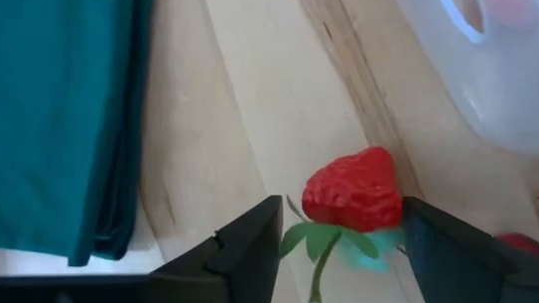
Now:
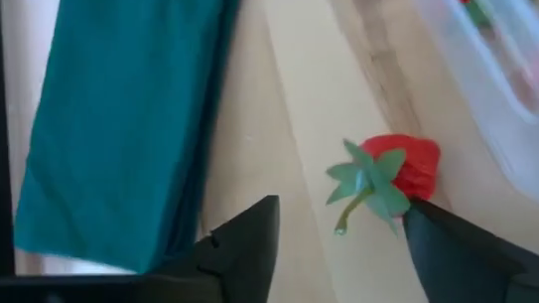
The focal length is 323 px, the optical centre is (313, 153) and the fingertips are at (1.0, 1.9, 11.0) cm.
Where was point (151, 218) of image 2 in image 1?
[78, 195]
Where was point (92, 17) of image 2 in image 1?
out of view
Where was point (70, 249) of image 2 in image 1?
[0, 241]
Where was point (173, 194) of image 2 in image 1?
[99, 164]
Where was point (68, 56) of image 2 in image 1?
out of view
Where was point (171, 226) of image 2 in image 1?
[100, 200]
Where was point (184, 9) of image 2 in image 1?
out of view
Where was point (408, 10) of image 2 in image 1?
out of view
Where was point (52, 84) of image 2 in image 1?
out of view
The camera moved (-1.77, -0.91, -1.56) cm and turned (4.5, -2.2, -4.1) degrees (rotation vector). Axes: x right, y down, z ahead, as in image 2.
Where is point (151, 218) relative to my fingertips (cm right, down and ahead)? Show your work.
In image 1: (78, 195)
Lens distortion: small
With the camera's turn undone = (78, 195) rotated by (-4.5, 2.2, 4.1) degrees = (91, 203)
Parallax in x = 91 - 151 = -60 px
Pixels from centre = 91 - 313 = -222 px
Depth = (focal length · move right - pixels from centre · move ahead) / parallax = (323 · (-1.77) - (-222) · (-1.56)) / (-60) = (-571.71 - 346.32) / (-60) = -918.03 / (-60) = 15.3 cm
Right of the camera = (x - centre x) · depth / focal length = (151 - 313) · 15.3 / 323 = -7.7 cm
Down from the camera = (y - centre y) · depth / focal length = (218 - 153) · 15.3 / 323 = 3.1 cm
Offset = (right, down, depth) - fingertips = (-7.7, 3.1, 15.3) - (1.0, 1.9, 11.0) = (-8.7, 1.2, 4.3) cm
Between the fingers? no
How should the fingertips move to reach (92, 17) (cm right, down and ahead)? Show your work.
In image 1: out of view, so can't triangulate
Depth by eye ≈ 18.9 cm
Right of the camera ≈ -13.1 cm
Down from the camera ≈ -8.1 cm
Offset = (right, down, depth) - fingertips = (-13.1, -8.1, 18.9) - (1.0, 1.9, 11.0) = (-14.1, -10.0, 7.9) cm
Between the fingers? no
